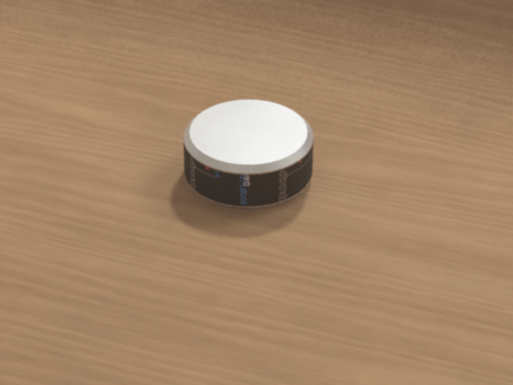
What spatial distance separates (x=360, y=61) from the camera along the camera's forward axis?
51.49 inches

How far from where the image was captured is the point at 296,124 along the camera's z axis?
1.175 m

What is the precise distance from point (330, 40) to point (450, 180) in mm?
196

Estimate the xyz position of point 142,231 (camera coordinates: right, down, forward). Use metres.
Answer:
(-0.073, 0.025, 1.137)

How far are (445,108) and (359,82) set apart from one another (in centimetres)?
6.8

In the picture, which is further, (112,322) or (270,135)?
(270,135)

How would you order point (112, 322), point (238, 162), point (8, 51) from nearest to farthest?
point (112, 322), point (238, 162), point (8, 51)

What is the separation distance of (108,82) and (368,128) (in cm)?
19.3

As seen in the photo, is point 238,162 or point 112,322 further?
point 238,162

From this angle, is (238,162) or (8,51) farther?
(8,51)

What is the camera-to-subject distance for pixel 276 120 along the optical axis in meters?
1.179

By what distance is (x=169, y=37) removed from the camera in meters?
1.336

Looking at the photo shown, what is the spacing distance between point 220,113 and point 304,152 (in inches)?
2.73

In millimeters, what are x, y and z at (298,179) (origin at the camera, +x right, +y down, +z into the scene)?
(27, -9, 1157)

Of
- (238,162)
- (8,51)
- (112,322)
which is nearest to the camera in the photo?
(112,322)

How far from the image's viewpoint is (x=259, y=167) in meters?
1.137

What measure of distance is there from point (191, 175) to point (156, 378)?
18.3 cm

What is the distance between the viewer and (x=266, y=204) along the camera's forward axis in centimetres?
115.2

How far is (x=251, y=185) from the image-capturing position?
3.745 feet

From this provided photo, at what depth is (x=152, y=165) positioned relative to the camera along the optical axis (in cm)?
119.8

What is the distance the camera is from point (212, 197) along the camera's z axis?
115.6 centimetres

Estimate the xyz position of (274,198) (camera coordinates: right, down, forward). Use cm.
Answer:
(1.2, 0.4, 115.2)

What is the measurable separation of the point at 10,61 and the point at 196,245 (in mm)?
264
